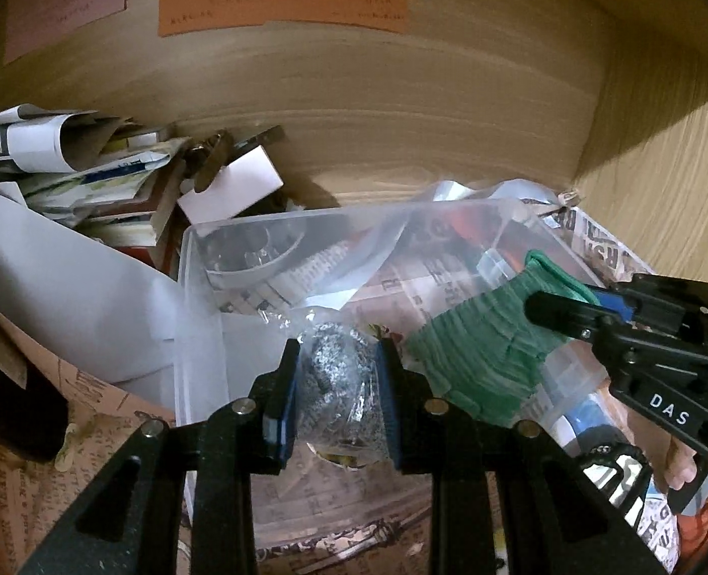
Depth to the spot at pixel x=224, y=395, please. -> 15.8 cm.
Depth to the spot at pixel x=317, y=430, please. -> 11.4 cm.
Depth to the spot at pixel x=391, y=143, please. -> 27.8 cm.
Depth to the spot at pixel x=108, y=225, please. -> 13.8 cm.
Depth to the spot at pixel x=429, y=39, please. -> 20.5 cm.
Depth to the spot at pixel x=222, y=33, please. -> 16.2 cm.
